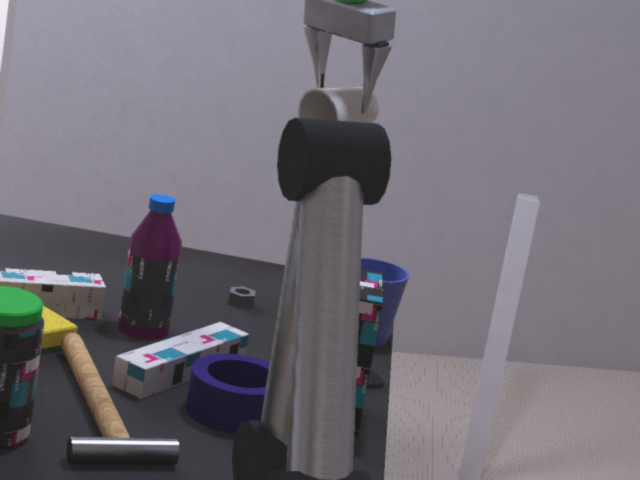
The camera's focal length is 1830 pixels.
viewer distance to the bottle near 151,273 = 2.15 m
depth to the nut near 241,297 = 2.32 m
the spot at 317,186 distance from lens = 1.58 m
